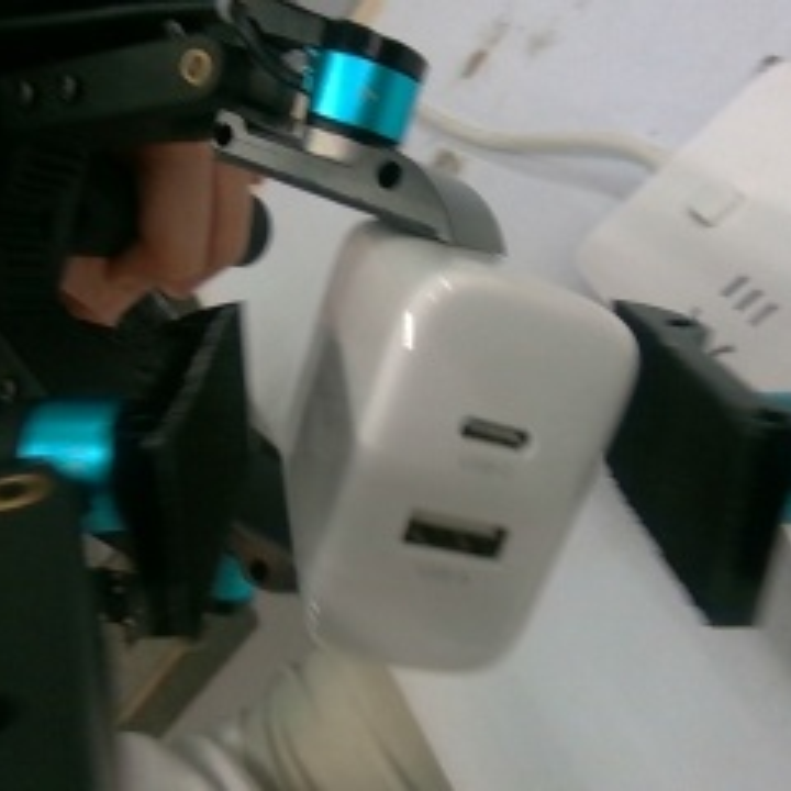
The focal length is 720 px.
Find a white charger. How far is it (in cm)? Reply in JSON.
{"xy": [472, 367], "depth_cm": 7.5}
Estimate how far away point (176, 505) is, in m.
0.080
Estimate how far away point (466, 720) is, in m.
0.248
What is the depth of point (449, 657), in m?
0.086
